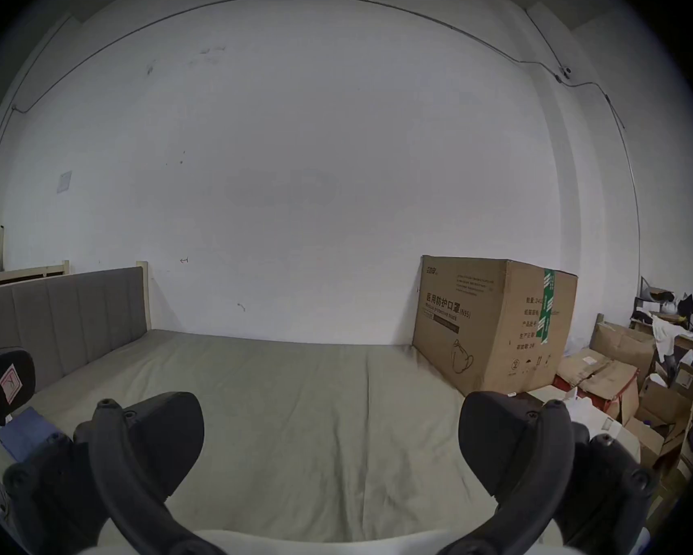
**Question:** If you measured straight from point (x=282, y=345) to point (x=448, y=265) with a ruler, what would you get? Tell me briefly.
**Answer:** Roughly 84.6 centimetres in a straight line.

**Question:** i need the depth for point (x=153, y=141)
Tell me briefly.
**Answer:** Looks like 88.1 centimetres.

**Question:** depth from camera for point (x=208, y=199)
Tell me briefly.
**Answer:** About 98.9 centimetres from the camera.

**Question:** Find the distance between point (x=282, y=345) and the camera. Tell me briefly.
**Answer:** Close to 104.5 centimetres.

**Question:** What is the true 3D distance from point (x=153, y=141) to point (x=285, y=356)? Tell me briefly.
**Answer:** Approximately 145.1 centimetres.

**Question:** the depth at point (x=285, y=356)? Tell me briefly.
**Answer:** It's about 92.6 centimetres away.

